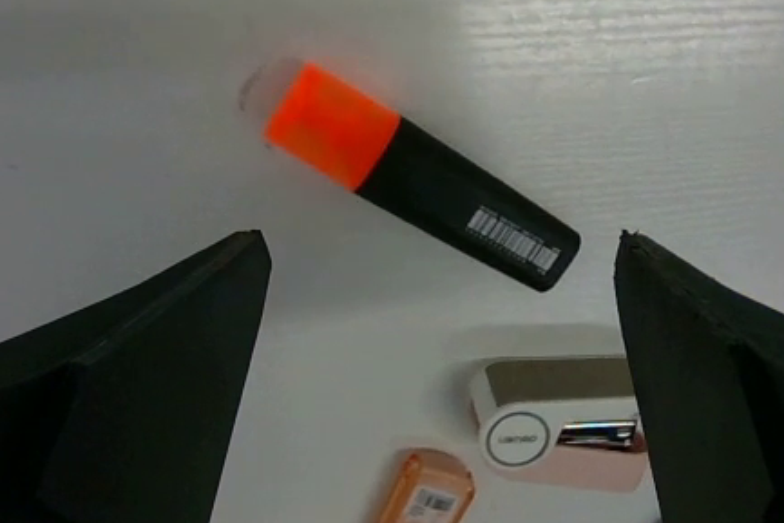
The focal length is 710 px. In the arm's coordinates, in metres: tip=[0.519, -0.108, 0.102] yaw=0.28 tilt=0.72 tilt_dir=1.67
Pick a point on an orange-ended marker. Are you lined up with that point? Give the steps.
Orange-ended marker: pixel (341, 131)
Going straight down, the gripper lands at: (409, 185)
Offset right in the image ≈ -0.020 m
Offset up in the image ≈ 0.017 m
Image right, in the arm's axes = (cos(yaw), sin(yaw)) = (cos(0.28), sin(0.28)) = (0.961, 0.276)
Image up, in the arm's axes = (-sin(yaw), cos(yaw)) = (-0.276, 0.961)
Move = offset right · image right + offset up · image up = -0.020 · (0.961, 0.276) + 0.017 · (-0.276, 0.961) = (-0.024, 0.011) m
Target = tip + move = (0.519, -0.108) + (-0.024, 0.011) = (0.495, -0.097) m
Distance to move = √((-0.024)² + 0.011²) = 0.026 m
Lined up (within 0.02 m)? 0.026 ≥ 0.02, so no
